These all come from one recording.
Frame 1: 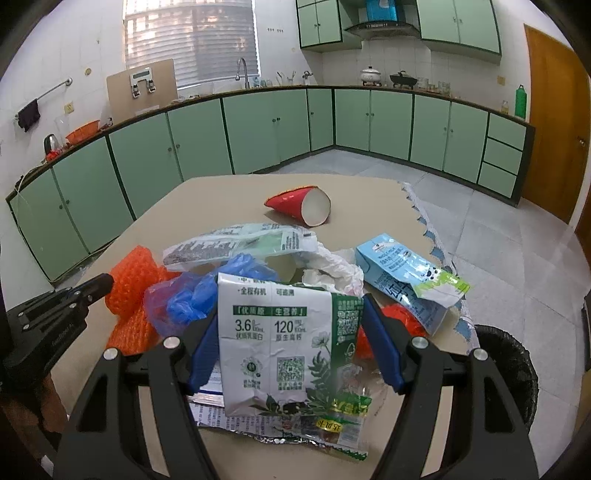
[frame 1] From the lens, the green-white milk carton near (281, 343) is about 91 mm away.
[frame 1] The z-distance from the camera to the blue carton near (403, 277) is 193 mm.
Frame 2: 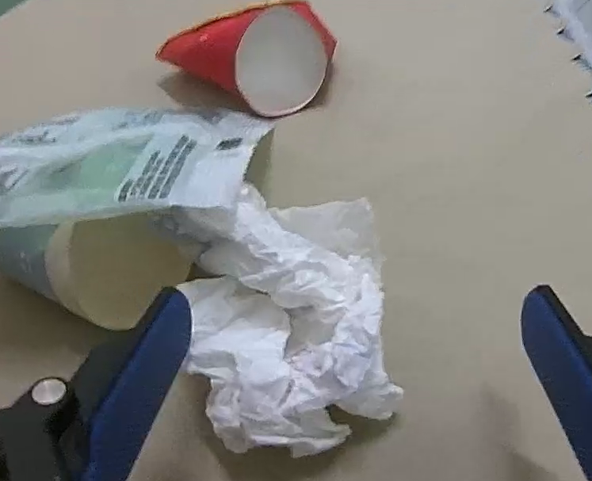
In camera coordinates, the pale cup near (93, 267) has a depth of 140 mm.
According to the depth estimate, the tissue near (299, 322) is 125 mm from the camera.
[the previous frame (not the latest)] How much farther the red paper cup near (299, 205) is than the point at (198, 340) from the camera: 226 mm.
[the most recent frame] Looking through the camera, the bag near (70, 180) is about 141 mm away.
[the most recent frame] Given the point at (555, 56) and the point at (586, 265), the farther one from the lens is the point at (555, 56).
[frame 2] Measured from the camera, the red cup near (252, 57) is 209 mm away.
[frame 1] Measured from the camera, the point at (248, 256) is 182 mm away.
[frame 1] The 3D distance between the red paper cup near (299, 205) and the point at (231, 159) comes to 1594 mm.
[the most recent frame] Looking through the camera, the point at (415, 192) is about 188 mm away.
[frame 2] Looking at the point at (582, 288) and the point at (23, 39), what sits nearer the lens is the point at (582, 288).
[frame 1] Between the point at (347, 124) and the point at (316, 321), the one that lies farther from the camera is the point at (347, 124).
